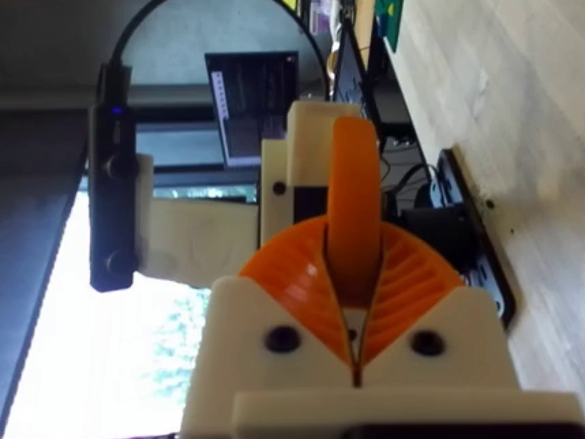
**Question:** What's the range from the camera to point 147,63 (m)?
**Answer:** 2.893 m

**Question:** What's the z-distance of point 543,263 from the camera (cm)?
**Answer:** 33.2 cm

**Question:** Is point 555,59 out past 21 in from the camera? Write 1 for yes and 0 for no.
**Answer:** 0

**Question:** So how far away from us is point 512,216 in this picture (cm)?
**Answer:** 37.3 cm

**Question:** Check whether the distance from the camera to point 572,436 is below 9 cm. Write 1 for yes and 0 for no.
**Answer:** 1

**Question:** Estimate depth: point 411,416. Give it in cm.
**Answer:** 6.5 cm

